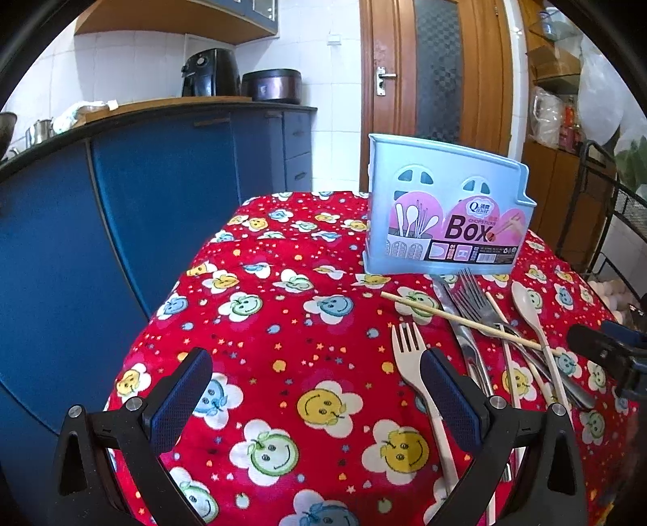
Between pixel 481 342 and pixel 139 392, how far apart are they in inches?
10.52

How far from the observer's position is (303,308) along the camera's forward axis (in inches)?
7.85

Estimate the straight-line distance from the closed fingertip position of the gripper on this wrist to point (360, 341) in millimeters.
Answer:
58

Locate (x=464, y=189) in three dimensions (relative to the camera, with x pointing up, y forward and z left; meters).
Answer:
(0.078, 0.186, -0.130)

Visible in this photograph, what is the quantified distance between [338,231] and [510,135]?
1393 millimetres

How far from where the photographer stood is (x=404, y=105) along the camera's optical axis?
1056 mm

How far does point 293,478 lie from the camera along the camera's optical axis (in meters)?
0.100

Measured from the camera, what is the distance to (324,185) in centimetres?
146.7

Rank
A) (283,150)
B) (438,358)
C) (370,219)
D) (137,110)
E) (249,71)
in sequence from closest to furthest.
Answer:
(438,358) → (370,219) → (137,110) → (283,150) → (249,71)

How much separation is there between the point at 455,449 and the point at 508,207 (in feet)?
0.715

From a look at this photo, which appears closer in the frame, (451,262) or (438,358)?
(438,358)

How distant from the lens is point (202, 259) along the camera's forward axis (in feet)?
0.969

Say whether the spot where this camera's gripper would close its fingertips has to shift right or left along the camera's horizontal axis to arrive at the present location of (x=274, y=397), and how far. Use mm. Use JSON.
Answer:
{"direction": "left", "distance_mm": 27}

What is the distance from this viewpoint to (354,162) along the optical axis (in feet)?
4.388

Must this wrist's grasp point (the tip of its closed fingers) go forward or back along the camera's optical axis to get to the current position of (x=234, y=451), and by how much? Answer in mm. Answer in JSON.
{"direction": "back", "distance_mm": 20}

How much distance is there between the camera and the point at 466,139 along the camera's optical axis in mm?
1048

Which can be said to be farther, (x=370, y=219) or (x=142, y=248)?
(x=142, y=248)

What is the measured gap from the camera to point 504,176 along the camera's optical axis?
17.1 cm

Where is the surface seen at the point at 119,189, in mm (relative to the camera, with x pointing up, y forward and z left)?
(171, 350, 388)

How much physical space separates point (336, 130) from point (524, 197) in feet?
4.227

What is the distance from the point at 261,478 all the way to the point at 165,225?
0.568 meters

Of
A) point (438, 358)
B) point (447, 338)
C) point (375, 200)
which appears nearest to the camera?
point (438, 358)

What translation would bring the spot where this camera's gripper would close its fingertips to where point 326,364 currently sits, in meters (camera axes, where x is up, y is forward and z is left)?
(-0.025, 0.033, -0.006)

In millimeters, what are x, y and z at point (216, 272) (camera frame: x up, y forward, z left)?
(6, 255, 110)

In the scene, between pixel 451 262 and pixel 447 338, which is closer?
pixel 447 338

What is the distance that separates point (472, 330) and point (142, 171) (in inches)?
23.72

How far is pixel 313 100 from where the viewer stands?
3.833 ft
